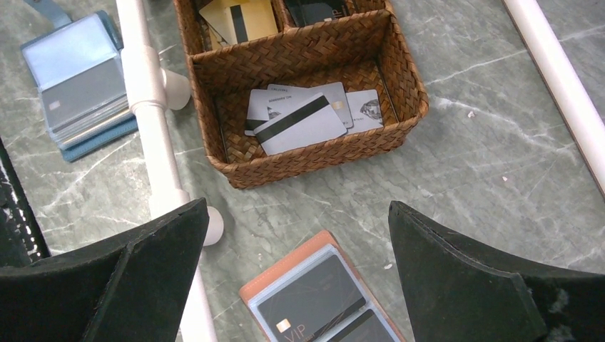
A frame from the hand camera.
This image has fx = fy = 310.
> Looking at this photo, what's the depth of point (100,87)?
33.0 cm
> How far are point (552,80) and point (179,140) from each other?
40.6 cm
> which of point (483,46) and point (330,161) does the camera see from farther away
point (483,46)
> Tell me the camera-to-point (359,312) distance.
28.4 cm
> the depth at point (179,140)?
33.6 cm
